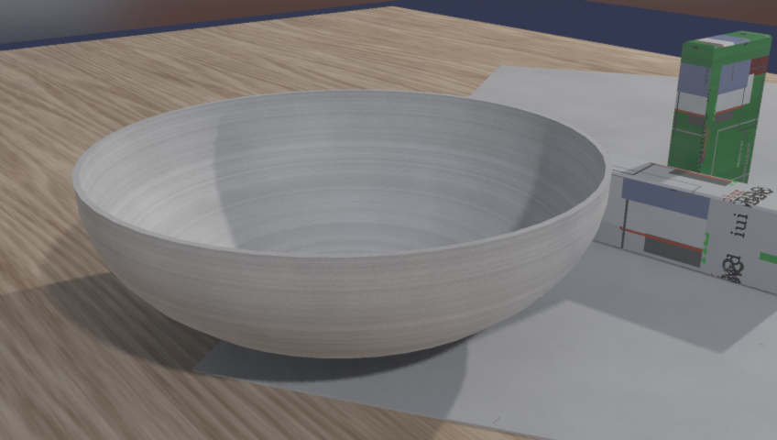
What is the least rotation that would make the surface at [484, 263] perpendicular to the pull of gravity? 87 degrees.
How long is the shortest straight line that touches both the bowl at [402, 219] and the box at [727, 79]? 6.2 cm.
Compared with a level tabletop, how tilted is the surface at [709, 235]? 90 degrees.
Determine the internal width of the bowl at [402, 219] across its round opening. 15.2 cm.
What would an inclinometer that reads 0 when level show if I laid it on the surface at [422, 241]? 28 degrees.
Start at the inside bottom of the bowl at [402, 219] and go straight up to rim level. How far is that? 4.9 cm.
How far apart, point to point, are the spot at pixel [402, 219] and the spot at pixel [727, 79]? 13.1 cm.
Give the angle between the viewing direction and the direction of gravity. 68 degrees.
